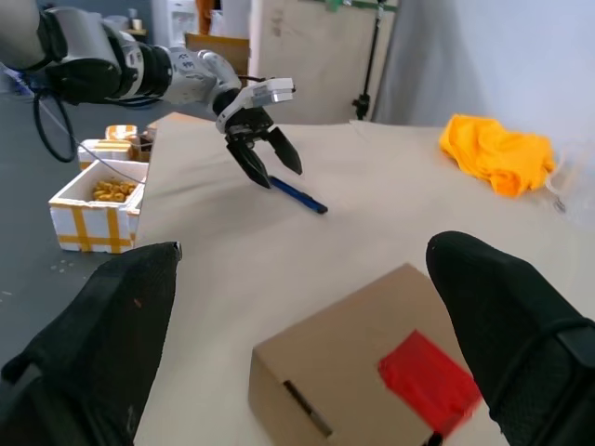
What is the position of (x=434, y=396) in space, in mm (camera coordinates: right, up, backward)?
(75, -91, -190)

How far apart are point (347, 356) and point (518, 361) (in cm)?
15.4

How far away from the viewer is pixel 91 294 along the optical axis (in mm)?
68

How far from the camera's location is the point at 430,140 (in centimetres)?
79.3

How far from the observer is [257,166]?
467mm

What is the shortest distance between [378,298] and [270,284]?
0.123m

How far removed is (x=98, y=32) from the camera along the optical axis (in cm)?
33.8

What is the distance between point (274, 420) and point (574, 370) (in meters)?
0.190

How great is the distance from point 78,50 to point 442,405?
38.7 centimetres

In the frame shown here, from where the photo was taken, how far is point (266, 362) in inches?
7.91

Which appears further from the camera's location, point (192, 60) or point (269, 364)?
point (192, 60)

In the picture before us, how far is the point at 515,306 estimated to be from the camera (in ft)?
0.217

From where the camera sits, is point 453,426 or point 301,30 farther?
point 301,30

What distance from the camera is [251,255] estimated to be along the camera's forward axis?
0.382 metres

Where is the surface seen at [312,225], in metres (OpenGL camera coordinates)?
(0.026, -0.005, -0.443)

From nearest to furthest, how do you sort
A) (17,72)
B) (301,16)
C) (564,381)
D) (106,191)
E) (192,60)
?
1. (564,381)
2. (17,72)
3. (192,60)
4. (301,16)
5. (106,191)

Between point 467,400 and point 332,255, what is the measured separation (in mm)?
220

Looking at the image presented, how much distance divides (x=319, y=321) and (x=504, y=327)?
16.8 cm

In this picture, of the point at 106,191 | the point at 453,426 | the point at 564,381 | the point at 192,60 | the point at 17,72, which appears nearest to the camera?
the point at 564,381

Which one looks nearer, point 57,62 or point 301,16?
point 57,62

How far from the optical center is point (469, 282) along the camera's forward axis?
80 mm

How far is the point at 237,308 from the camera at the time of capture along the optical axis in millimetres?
316

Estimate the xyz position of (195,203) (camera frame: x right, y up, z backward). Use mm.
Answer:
(-116, 21, -451)
